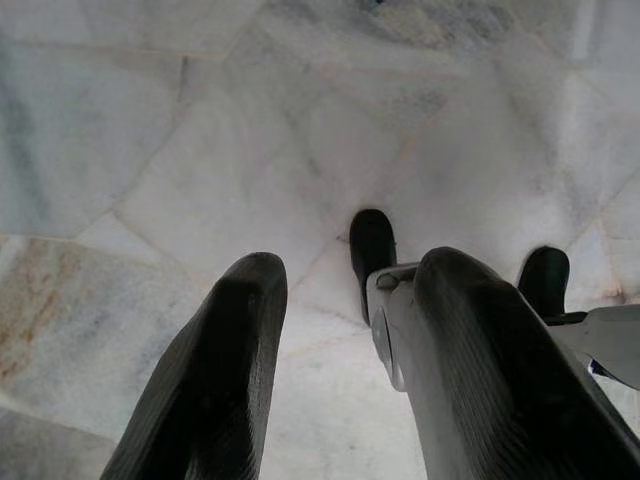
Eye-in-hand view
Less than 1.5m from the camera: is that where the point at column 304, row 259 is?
yes

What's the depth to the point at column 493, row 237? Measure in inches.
approx. 26.3in

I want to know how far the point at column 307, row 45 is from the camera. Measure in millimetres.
approx. 654mm

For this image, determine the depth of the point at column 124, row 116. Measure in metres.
approx. 0.667m

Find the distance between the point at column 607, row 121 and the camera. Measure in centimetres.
approx. 65.9cm

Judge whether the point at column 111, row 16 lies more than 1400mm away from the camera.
no

